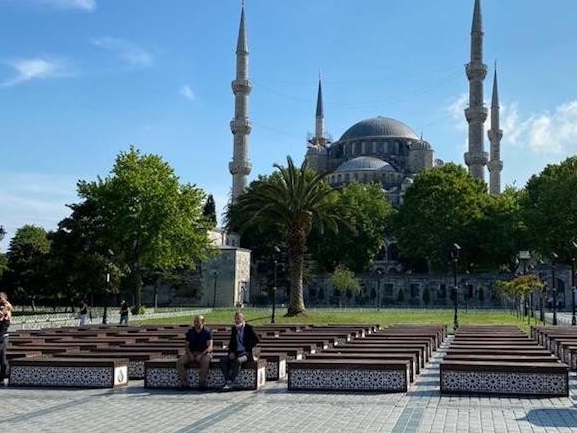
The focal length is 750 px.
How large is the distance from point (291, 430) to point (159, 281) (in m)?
53.7

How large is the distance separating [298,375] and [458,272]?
56062mm

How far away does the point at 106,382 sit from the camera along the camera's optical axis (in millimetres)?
13375

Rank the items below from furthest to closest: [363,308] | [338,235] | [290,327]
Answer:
1. [338,235]
2. [363,308]
3. [290,327]

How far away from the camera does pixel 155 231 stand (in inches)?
1790

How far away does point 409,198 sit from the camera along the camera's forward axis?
2649 inches

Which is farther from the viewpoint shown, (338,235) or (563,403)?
(338,235)

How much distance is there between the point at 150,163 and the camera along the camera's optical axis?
155 ft

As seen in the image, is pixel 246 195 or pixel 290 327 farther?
pixel 246 195

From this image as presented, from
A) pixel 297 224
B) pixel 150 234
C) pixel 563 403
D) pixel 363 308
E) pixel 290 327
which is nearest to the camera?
pixel 563 403

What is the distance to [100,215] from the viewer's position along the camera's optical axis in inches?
1879

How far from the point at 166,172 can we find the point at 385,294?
28.9 meters

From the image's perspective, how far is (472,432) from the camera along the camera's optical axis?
351 inches

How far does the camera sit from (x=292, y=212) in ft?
122

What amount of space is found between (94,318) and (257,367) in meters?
31.7

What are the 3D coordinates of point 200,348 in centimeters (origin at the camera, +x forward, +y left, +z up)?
(1307, 149, -225)

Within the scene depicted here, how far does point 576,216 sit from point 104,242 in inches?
1540

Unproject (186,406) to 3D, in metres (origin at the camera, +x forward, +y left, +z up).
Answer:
(11.26, 1.48, -2.77)

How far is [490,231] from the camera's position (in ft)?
217

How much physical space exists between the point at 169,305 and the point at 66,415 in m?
55.9

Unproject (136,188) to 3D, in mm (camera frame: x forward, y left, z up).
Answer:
(45218, 8956, 1680)

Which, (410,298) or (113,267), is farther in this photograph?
(410,298)

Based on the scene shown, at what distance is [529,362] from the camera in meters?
12.4
